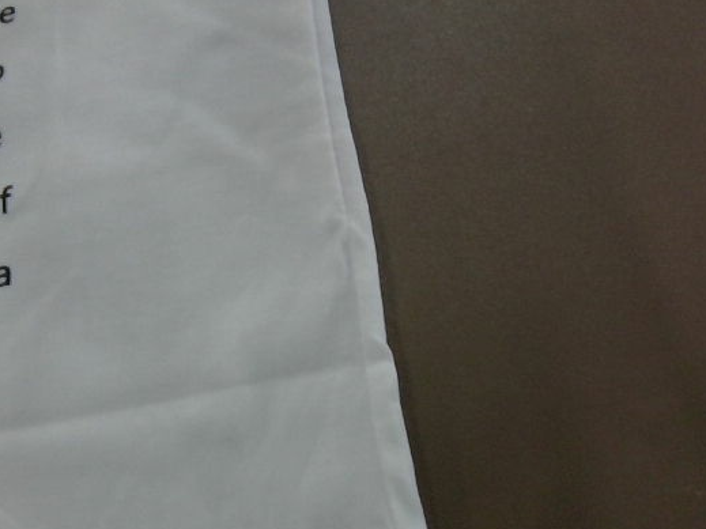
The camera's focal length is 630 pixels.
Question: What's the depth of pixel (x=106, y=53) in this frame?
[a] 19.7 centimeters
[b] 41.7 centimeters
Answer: a

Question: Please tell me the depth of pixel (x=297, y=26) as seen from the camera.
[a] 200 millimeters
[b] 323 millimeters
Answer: a

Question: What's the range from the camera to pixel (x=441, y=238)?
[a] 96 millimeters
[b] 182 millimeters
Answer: b

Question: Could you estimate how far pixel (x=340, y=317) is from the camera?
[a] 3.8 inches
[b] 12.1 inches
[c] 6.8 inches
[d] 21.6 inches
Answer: c

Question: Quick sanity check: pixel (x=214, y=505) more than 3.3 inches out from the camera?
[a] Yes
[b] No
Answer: a

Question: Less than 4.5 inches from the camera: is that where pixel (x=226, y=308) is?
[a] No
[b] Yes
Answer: a

